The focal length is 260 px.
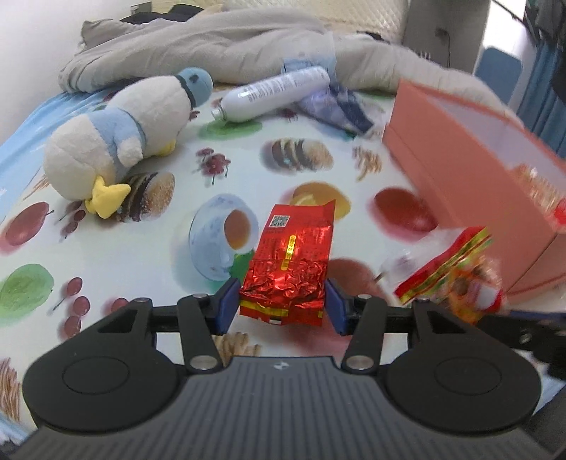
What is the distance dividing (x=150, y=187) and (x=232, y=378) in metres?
0.295

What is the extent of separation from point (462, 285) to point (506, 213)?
104 millimetres

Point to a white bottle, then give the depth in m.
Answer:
(273,93), 0.410 m

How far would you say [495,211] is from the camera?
18.9cm

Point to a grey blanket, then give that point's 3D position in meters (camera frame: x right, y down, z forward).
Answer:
(212, 46), at (-0.168, -0.417, 0.513)

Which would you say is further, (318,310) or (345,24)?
(345,24)

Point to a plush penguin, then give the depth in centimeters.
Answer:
[116,141], 23.1 centimeters

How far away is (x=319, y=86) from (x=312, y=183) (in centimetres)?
24.1

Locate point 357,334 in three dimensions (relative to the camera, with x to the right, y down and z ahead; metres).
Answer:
(0.023, 0.035, 0.074)

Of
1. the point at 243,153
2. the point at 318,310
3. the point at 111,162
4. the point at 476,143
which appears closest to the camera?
the point at 318,310

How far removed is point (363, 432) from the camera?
0.122 feet

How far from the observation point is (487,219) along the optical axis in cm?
20.0

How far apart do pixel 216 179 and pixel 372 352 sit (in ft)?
0.924

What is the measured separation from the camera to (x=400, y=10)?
1.320m

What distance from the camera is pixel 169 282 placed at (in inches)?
8.03

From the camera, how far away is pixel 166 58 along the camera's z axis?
49.4 centimetres

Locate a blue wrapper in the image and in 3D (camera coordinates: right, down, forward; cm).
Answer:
(335, 107), at (8.9, -19.6, 41.7)

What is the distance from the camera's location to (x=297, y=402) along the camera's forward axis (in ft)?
0.153

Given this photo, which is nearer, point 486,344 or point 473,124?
point 486,344

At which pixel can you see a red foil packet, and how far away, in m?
(289, 261), 0.167 m

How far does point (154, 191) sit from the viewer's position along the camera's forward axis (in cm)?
28.9

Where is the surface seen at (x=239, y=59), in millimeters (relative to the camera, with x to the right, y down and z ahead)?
(-102, -382, 533)
